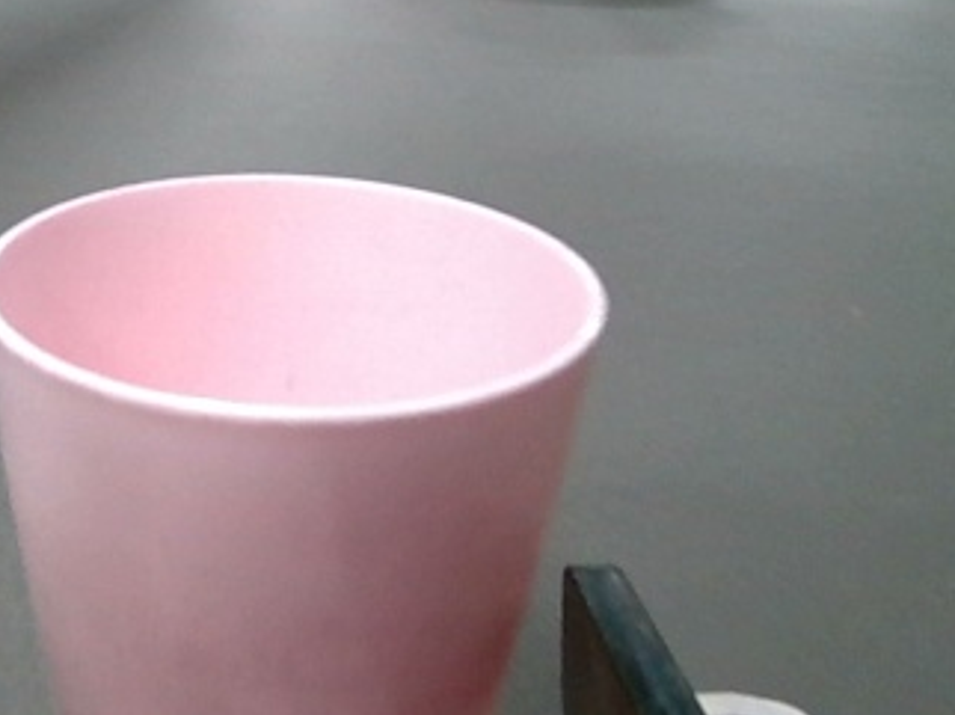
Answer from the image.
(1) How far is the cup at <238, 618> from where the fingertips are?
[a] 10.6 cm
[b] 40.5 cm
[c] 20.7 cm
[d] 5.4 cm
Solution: [d] 5.4 cm
